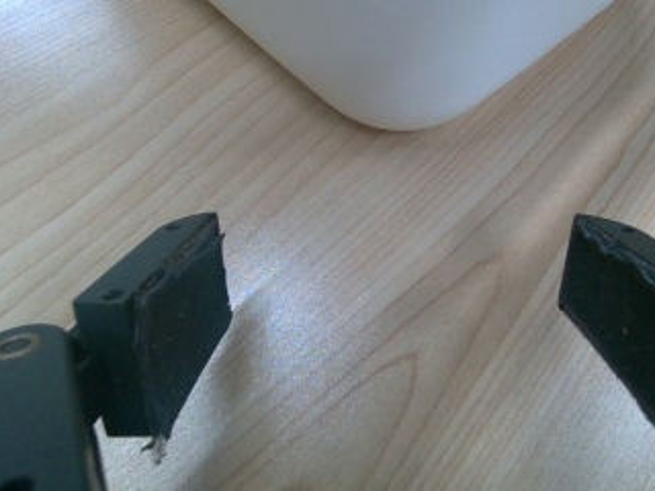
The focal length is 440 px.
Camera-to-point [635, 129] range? 14.6cm
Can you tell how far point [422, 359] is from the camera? 11.4cm
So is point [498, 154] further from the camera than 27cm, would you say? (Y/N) N
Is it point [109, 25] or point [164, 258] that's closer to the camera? Point [164, 258]
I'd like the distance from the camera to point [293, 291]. 12.2cm
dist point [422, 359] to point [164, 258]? 6.8cm
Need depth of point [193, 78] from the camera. 15.2cm
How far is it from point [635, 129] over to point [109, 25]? 18.9cm
